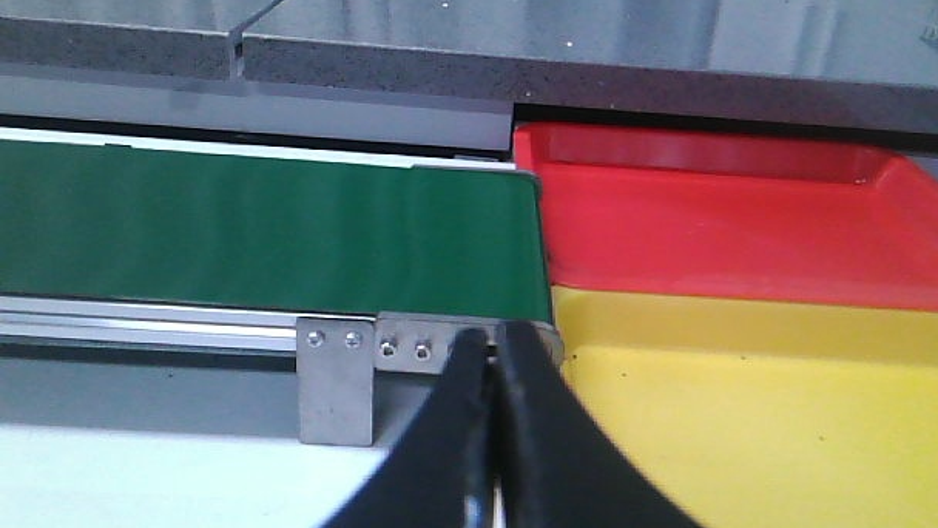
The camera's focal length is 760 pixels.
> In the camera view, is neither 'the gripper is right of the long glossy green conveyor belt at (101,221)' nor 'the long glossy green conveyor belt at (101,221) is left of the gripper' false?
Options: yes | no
yes
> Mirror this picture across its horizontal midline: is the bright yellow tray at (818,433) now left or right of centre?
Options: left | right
right
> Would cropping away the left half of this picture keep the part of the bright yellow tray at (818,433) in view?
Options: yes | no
yes
